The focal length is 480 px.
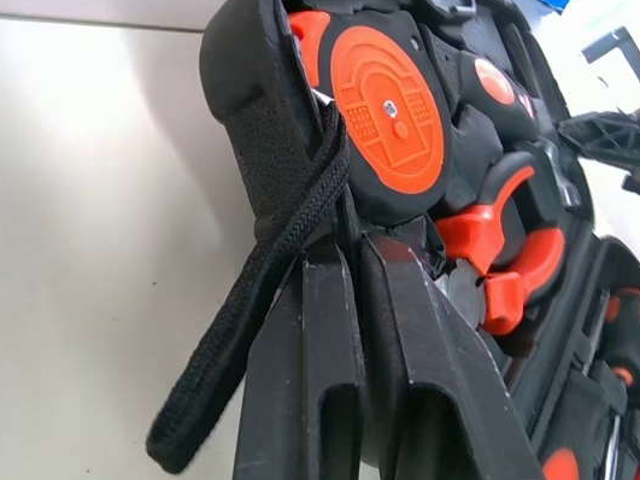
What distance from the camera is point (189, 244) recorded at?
130 mm

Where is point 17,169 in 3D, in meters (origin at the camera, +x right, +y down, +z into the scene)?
(-0.071, -0.017, 0.110)

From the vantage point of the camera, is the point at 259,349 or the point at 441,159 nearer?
the point at 259,349

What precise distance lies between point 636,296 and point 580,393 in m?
0.109

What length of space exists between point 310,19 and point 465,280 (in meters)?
0.086

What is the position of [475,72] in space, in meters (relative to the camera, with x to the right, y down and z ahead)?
(0.059, -0.063, 0.180)

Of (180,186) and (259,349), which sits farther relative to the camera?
(180,186)

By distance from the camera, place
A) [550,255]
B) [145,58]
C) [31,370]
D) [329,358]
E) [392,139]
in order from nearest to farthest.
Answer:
[329,358], [31,370], [392,139], [145,58], [550,255]

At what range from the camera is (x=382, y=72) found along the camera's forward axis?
12.6 cm

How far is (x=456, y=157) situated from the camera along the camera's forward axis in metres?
0.159

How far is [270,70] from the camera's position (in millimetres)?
96

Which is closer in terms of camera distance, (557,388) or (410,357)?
(410,357)

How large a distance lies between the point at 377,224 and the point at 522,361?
79mm

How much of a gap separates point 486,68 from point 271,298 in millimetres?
154

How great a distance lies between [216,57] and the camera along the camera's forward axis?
0.355ft

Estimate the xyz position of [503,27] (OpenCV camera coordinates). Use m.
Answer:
(0.095, -0.111, 0.245)

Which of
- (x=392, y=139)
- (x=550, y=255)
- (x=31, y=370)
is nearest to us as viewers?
(x=31, y=370)

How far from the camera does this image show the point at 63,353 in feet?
0.338

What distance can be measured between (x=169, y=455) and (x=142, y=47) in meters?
0.123

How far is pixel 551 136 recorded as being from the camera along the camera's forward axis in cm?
24.6

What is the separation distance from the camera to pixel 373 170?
0.113m

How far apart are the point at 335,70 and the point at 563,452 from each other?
0.141 meters

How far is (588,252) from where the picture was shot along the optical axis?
22.0 centimetres
